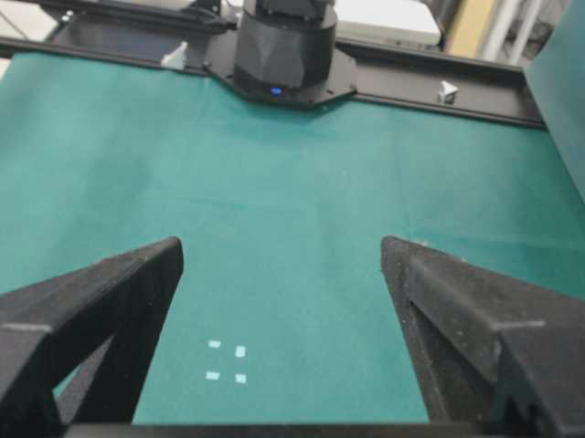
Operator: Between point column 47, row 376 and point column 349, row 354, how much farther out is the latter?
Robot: Around 36.6 cm.
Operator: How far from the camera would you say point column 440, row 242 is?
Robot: Around 57.2 cm.
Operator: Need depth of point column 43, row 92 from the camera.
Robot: Around 64.4 cm.
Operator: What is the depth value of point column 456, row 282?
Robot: Around 11.4 cm.
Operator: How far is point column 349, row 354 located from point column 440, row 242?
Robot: Around 17.6 cm.
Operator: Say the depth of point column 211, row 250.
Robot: Around 51.0 cm.
